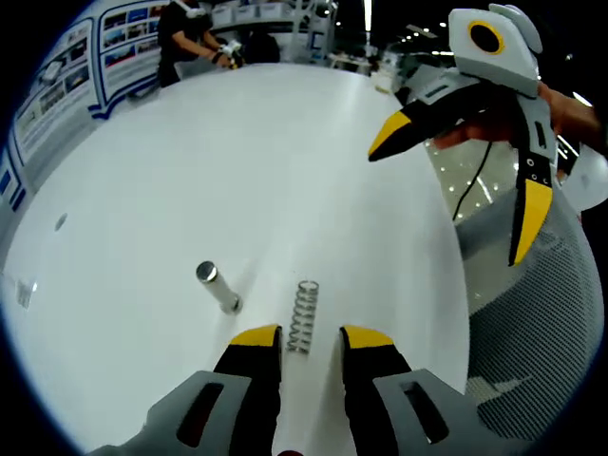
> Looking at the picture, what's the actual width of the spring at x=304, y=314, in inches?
0.6 inches.
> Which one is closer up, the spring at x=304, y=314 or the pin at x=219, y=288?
The pin.
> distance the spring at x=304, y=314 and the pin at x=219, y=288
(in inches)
2.6 inches.
